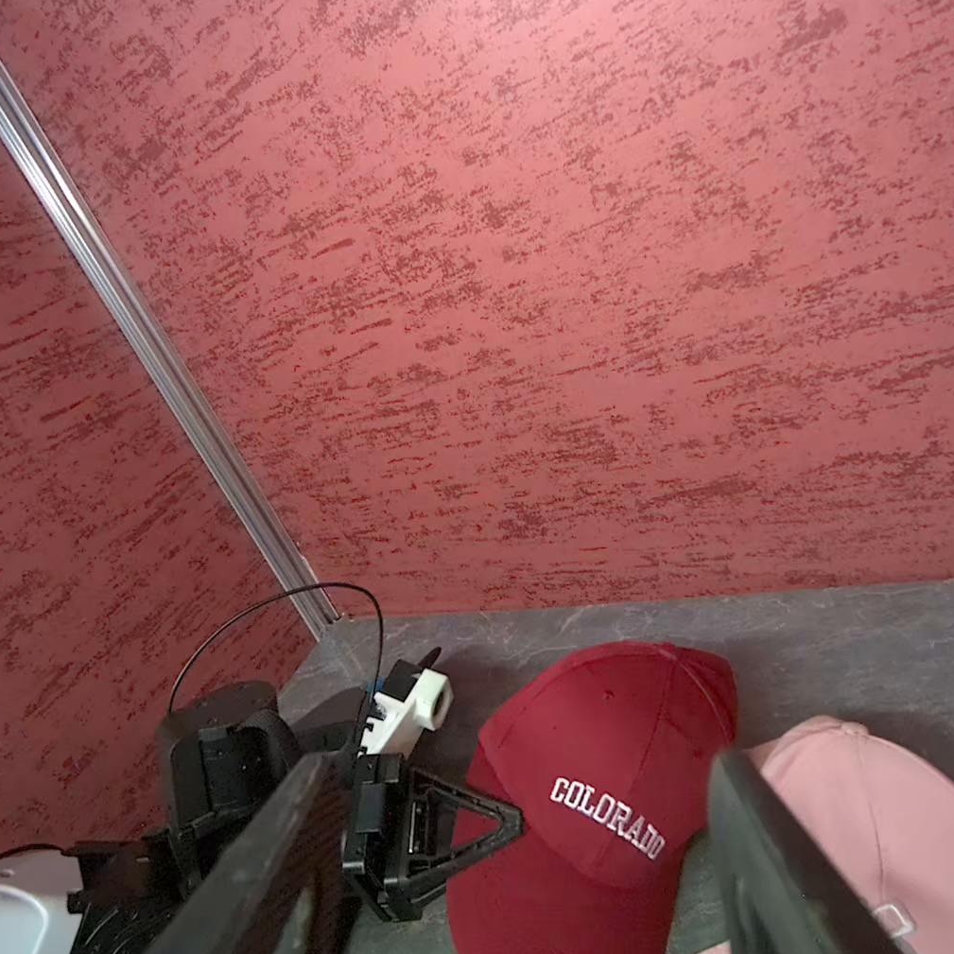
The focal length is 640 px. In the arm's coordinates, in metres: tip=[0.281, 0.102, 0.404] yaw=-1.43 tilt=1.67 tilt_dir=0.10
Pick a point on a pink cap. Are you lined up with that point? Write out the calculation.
Pink cap: pixel (921, 853)
Spot straight below the gripper: below the image
Gap right in the image ≈ 0.107 m
Gap up in the image ≈ 0.196 m
Image right, in the arm's axes = (cos(yaw), sin(yaw)) = (cos(-1.43), sin(-1.43)) = (0.140, -0.990)
Image up, in the arm's axes = (-sin(yaw), cos(yaw)) = (0.990, 0.140)
Move = gap right * image right + gap up * image up = 0.107 * (0.140, -0.990) + 0.196 * (0.990, 0.140) = (0.209, -0.078) m
Goal = tip + move = (0.281, 0.102) + (0.209, -0.078) = (0.490, 0.024) m
Length of the move = sqrt(0.209^2 + (-0.078)^2) = 0.223 m
Lined up (within 0.02 m)? 0.223 >= 0.02, so no
